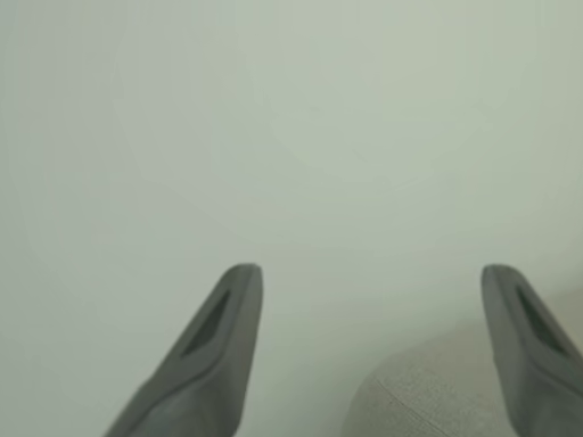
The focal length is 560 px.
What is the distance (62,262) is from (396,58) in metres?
0.499

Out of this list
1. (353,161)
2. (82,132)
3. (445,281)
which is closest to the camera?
(82,132)

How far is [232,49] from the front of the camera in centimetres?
67.3

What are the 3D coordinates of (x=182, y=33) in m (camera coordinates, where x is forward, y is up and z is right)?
(0.644, 0.206, -0.119)

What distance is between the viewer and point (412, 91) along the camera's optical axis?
2.660ft

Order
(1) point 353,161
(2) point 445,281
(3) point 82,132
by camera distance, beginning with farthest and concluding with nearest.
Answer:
1. (2) point 445,281
2. (1) point 353,161
3. (3) point 82,132

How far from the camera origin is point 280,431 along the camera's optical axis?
0.850 meters

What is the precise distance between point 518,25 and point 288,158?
0.471 m

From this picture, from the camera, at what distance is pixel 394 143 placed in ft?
2.693

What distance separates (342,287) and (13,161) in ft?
1.490

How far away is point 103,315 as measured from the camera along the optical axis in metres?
0.681

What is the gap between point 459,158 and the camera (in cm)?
89.4

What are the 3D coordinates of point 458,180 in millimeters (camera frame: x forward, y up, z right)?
(903, 62, 276)

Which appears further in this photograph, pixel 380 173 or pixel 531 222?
pixel 531 222

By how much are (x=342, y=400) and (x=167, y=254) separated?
1.268 ft

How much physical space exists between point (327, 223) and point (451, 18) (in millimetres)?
362

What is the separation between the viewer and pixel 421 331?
0.945m

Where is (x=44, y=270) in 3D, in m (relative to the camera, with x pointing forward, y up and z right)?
(0.639, -0.055, -0.257)

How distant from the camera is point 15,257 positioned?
623 millimetres

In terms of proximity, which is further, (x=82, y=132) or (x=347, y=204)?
(x=347, y=204)

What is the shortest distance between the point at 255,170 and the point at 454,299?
0.464 m

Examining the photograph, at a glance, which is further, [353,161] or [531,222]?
[531,222]

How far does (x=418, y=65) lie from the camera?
805 millimetres
